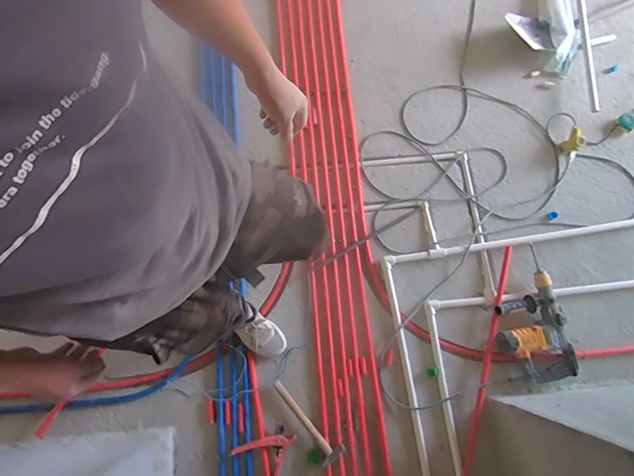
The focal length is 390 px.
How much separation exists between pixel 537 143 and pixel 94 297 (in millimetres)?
1698

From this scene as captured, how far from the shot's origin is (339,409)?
52.99 inches

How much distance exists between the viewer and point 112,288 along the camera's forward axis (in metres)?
0.40

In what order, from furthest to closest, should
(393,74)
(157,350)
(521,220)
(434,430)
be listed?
(393,74) > (521,220) > (434,430) > (157,350)

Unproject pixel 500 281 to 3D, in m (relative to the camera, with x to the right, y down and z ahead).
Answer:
(0.671, 0.158, 1.437)

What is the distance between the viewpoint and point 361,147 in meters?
1.58

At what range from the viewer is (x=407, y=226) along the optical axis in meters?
1.50

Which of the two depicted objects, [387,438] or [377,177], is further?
[377,177]

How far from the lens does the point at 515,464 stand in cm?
118.7

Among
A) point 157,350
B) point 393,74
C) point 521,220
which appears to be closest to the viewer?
point 157,350

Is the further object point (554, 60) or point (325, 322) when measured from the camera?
point (554, 60)

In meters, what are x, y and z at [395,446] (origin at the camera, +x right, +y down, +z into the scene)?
(0.264, 0.696, 1.314)

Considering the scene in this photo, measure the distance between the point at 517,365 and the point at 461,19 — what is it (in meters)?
1.45

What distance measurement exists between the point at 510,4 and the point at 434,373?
1.57 m

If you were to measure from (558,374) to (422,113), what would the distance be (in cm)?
108.8

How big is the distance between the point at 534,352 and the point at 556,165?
743mm

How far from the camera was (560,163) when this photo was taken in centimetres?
156.3

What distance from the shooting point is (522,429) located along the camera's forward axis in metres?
1.14

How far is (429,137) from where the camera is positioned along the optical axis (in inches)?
62.90

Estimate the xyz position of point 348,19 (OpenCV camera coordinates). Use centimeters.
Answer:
(14.2, -97.3, 175.3)

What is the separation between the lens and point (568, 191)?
5.036 ft

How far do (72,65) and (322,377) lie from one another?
1.31 metres
